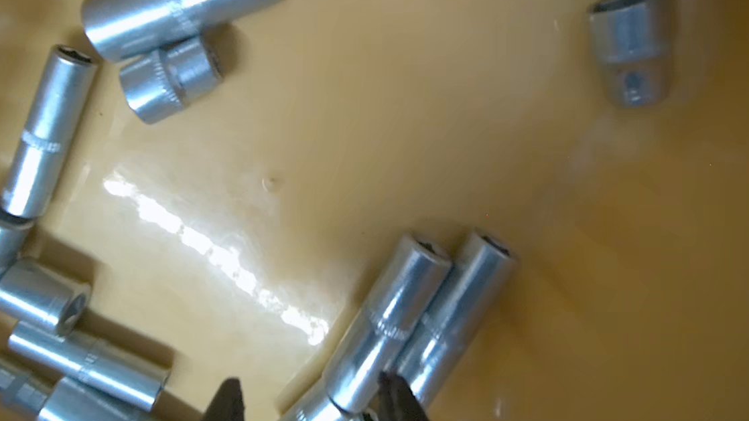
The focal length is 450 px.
Question: Poking the slim socket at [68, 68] so it moves away from the image's vertical centre line: right or left side?
Answer: Right

Question: Moving sideways, through which edge could the slim socket leave the frame only after the longer trip: left or right?
Answer: Right

